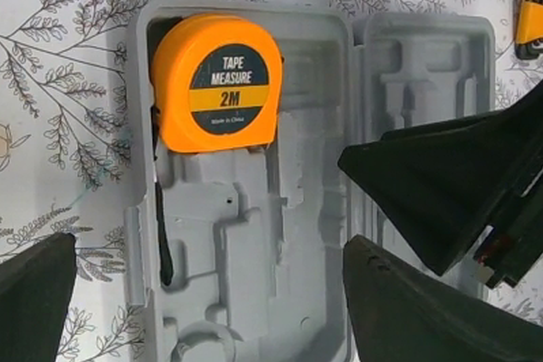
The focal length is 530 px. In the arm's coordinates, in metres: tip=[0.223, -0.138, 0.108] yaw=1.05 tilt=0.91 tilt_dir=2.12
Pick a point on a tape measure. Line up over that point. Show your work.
Tape measure: pixel (218, 63)
Where the gripper would land: (89, 199)
Offset right in the image ≈ 0.044 m
Offset up in the image ≈ 0.058 m
Image right, in the arm's axes = (cos(yaw), sin(yaw)) = (cos(1.05), sin(1.05)) = (0.498, 0.867)
Image up, in the arm's axes = (-sin(yaw), cos(yaw)) = (-0.867, 0.498)
Move = offset right × image right + offset up × image up = 0.044 × (0.498, 0.867) + 0.058 × (-0.867, 0.498) = (-0.028, 0.067) m
New position = tip + move = (0.223, -0.138) + (-0.028, 0.067) = (0.195, -0.071) m
Length of the move = √((-0.028)² + 0.067²) = 0.073 m
Lined up to begin with (within 0.02 m)? 0.073 ≥ 0.02, so no
